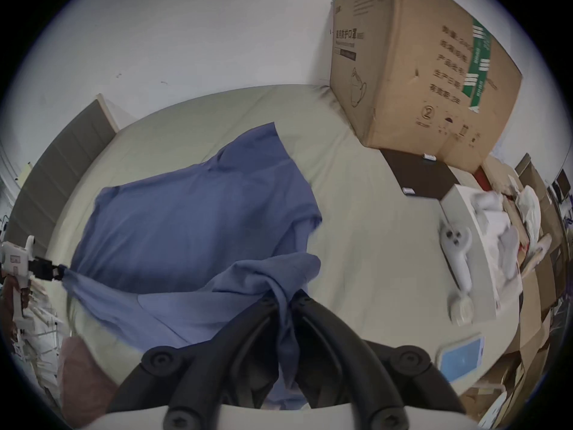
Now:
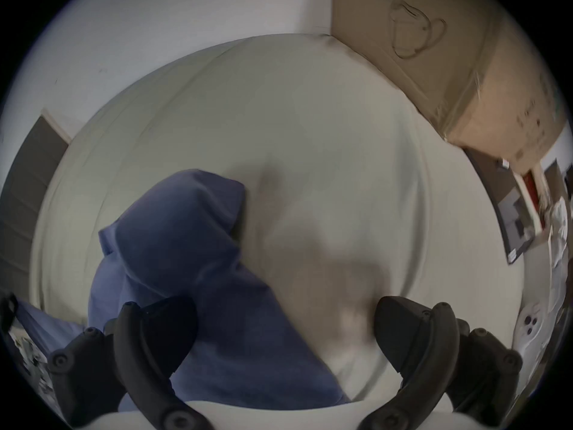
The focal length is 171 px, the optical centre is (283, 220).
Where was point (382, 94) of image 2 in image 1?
[331, 130]
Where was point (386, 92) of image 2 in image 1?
[335, 129]
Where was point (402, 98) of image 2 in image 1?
[343, 130]
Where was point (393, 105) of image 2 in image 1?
[334, 134]
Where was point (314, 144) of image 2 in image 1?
[295, 148]
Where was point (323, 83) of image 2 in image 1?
[305, 127]
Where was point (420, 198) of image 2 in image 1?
[329, 161]
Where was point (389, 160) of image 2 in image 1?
[320, 152]
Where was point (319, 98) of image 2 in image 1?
[301, 134]
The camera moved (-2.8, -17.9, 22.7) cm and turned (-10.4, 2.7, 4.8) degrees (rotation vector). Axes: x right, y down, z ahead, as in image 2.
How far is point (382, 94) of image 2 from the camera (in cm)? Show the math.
In image 1: (331, 130)
Lens distortion: too large to triangulate
Depth by eye ~ 14.3 cm
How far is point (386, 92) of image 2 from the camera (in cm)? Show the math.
In image 1: (335, 129)
Lens distortion: too large to triangulate
Depth by eye ~ 14.7 cm
